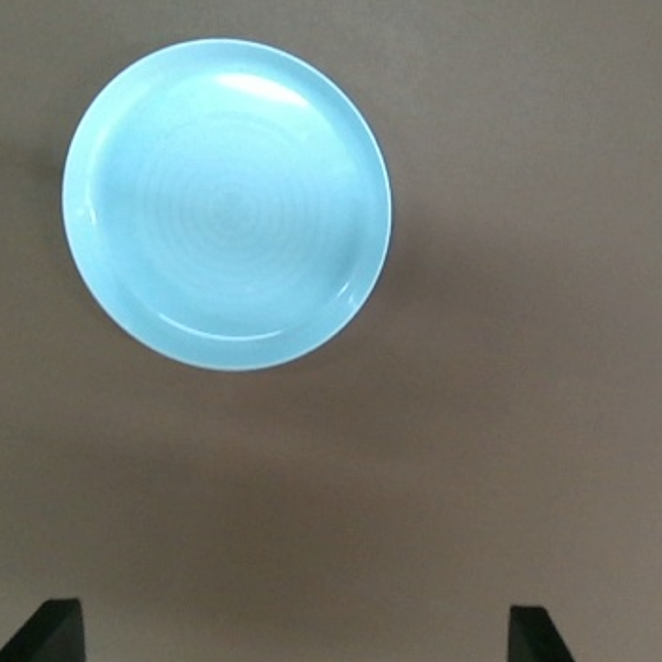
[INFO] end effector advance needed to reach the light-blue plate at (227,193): 27.5 cm.
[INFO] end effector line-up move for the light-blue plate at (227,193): Left 5.9 cm and up 12.6 cm.
